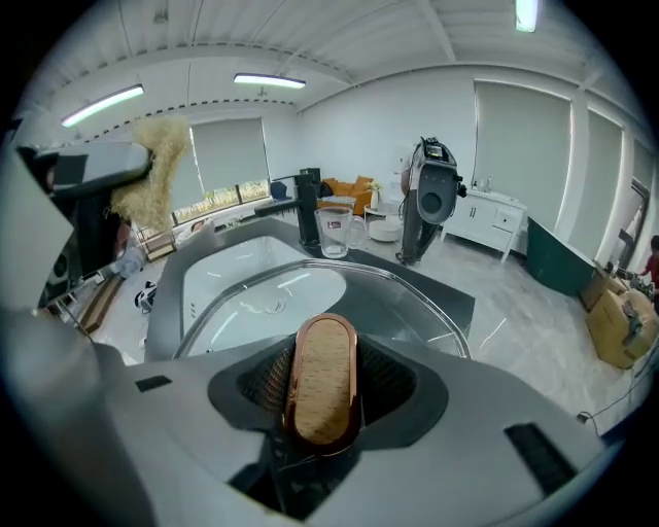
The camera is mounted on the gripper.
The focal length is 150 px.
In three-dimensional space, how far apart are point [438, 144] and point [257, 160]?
Approx. 3.934m

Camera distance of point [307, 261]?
Approx. 0.353m

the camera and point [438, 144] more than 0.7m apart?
Yes

